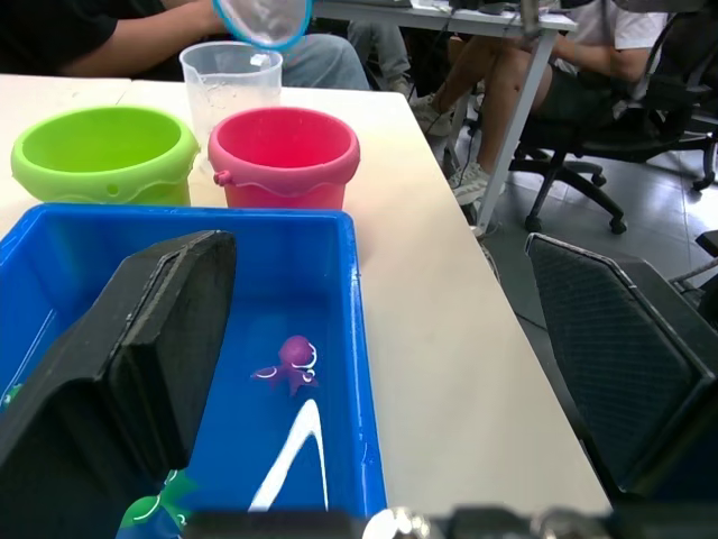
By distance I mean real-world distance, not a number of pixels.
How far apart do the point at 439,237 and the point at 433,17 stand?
89.8cm

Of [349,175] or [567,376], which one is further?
[349,175]

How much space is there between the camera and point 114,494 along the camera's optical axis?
61mm

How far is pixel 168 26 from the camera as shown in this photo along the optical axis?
3.261 feet

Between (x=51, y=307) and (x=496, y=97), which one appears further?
(x=496, y=97)

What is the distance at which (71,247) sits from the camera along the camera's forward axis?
27.4 centimetres

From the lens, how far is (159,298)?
0.209ft

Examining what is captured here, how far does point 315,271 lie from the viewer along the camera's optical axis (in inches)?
11.53

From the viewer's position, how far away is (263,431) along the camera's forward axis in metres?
0.225

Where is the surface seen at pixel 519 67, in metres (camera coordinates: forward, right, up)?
(1.268, 0.478, 0.585)

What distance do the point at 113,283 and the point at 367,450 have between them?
0.130 metres

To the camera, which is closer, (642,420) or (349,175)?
(642,420)

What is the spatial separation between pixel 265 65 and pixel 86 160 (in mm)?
201

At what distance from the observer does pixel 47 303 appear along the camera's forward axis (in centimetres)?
26.3

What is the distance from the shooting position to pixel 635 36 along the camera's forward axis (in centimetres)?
117.1

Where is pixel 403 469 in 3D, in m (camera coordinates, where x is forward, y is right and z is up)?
(0.231, 0.025, -0.106)
